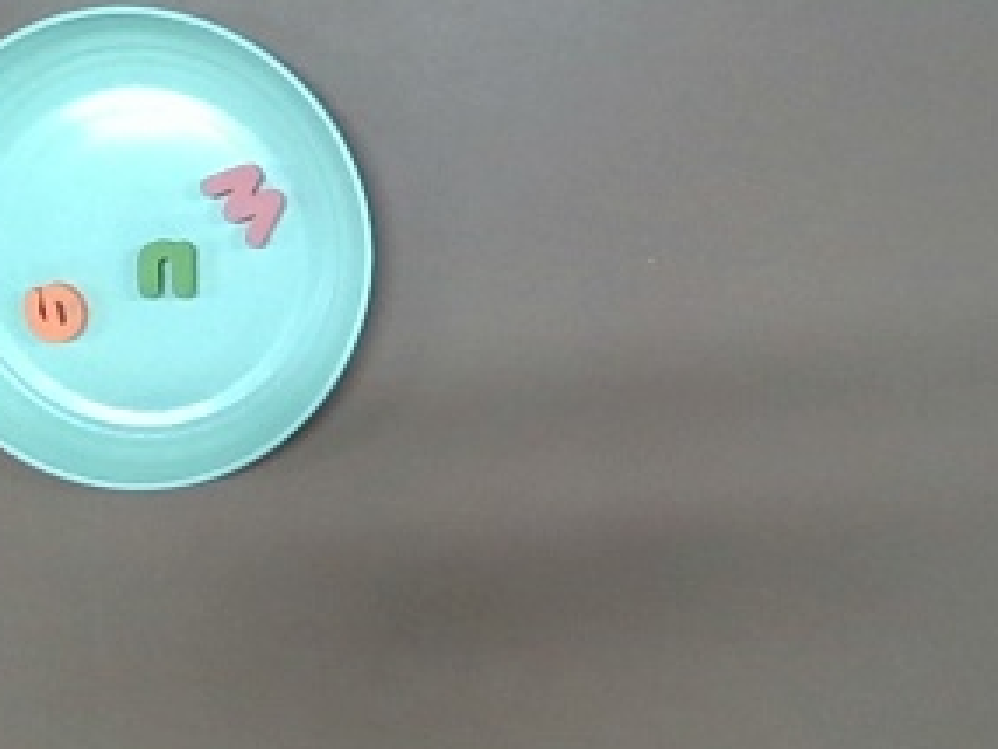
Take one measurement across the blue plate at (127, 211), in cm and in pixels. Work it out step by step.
Physical size ≈ 19.7 cm
Opposite edges: (131, 8), (131, 488)
Size in the image = 488 − 8 = 480 px
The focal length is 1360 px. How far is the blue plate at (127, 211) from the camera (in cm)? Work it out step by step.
Distance from the camera = focal length × physical size ÷ size in the image = 1360 × 19.7 ÷ 480 = 55.8 cm
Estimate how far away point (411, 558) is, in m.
0.592
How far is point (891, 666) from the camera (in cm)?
58.6
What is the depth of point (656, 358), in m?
0.573
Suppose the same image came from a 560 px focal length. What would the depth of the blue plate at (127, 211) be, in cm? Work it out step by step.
Distance from the camera = focal length × physical size ÷ size in the image = 560 × 19.7 ÷ 480 = 23.0 cm
